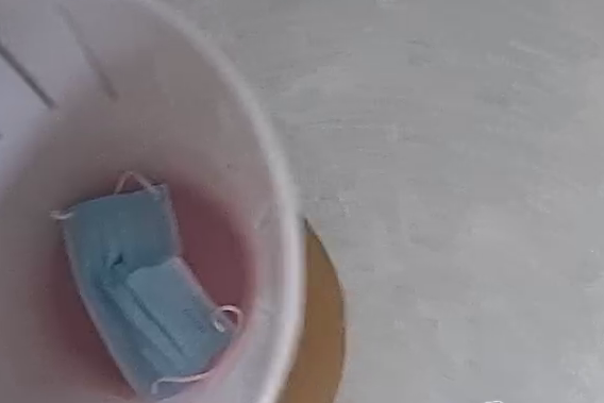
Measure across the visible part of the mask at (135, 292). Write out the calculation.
Physical size ≈ 7.5 cm
Edges: (90, 318), (186, 265)
Apparent size = √((186 - 90)² + (318 - 265)²) = 110 px
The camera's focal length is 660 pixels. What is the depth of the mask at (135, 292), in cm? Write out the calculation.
Depth = focal length × physical size / apparent size = 660 × 7.5 / 110 = 45.0 cm
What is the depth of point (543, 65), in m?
0.716
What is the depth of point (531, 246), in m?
0.703
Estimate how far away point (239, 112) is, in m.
0.232
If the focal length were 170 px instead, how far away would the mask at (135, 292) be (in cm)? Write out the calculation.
Depth = focal length × physical size / apparent size = 170 × 7.5 / 110 = 11.6 cm
